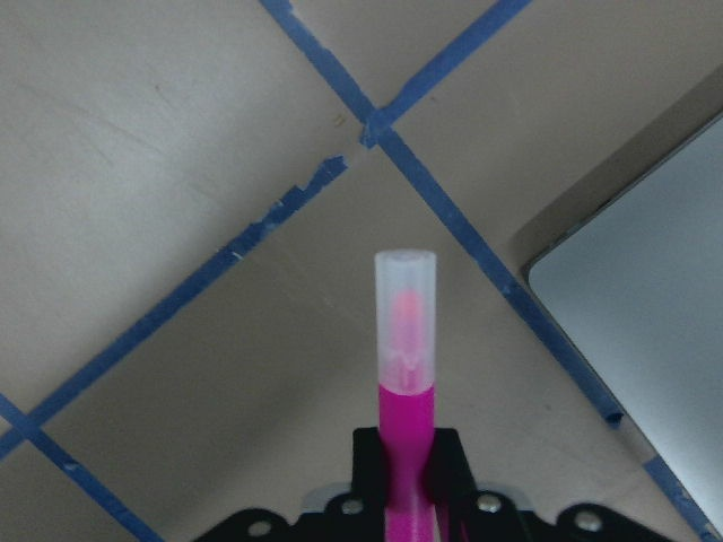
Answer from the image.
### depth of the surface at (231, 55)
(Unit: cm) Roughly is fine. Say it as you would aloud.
Twenty-four centimetres

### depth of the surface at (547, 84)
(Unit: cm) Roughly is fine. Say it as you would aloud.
Twenty-four centimetres

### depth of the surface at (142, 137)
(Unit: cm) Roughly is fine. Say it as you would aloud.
Twenty-four centimetres

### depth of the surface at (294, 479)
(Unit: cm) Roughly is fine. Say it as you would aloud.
Twenty-nine centimetres

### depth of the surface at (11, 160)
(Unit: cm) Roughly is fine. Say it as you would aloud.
Twenty-five centimetres

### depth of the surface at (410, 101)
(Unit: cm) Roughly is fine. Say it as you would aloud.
Twenty-four centimetres

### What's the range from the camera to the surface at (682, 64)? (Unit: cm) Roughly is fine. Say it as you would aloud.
Twenty-four centimetres

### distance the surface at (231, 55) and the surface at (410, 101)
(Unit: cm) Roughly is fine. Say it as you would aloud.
Eight centimetres

